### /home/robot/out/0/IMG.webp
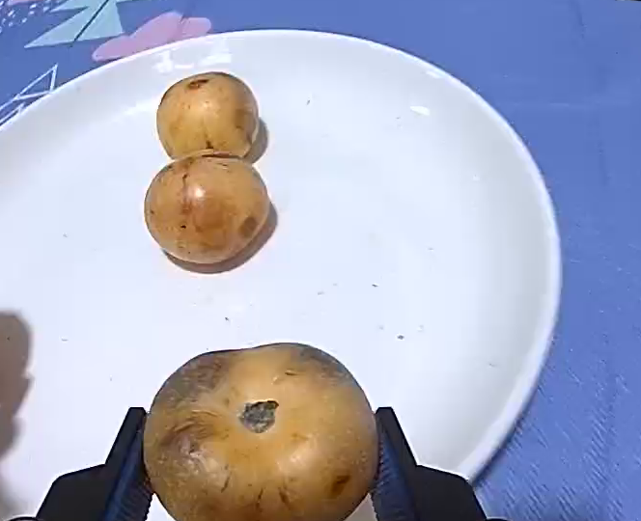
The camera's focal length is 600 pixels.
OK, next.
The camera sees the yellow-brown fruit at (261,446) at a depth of 3.7 in.
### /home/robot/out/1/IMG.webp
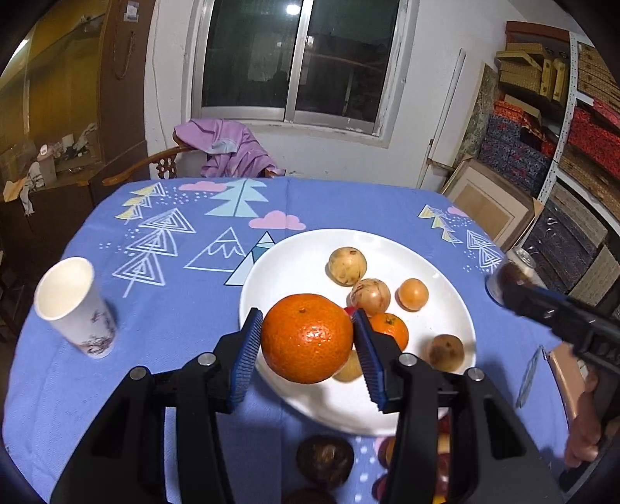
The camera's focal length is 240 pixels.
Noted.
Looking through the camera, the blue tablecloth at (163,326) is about 8.1 in away.
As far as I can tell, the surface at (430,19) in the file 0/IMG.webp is 12.8 in from the camera.
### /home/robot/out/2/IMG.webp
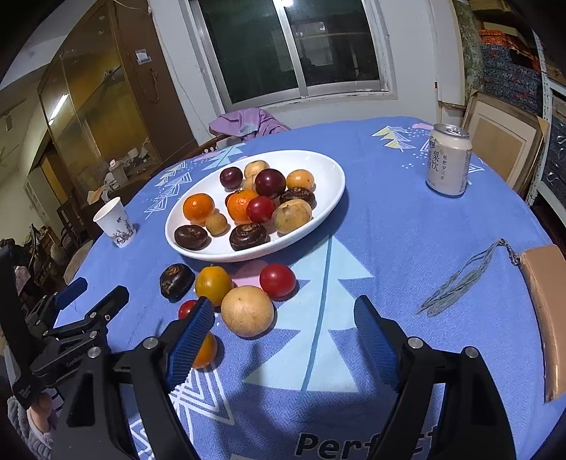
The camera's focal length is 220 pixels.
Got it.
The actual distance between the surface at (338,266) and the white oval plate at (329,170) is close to 6.1 in.
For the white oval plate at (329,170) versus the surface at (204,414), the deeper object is the white oval plate at (329,170).
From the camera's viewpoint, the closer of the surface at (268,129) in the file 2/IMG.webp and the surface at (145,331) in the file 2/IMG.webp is the surface at (145,331) in the file 2/IMG.webp.
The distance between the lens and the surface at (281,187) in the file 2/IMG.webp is 10.3 in.
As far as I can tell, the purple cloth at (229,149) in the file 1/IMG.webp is 33.7 in from the camera.
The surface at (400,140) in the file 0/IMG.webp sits 9.7 in from the camera.
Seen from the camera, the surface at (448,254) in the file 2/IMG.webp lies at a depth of 6.9 in.
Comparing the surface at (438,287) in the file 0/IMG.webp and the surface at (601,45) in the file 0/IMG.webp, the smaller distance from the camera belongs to the surface at (438,287) in the file 0/IMG.webp.
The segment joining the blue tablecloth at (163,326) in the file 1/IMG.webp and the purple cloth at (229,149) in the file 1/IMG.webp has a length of 32.8 in.
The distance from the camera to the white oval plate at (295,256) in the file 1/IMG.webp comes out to 11.2 in.
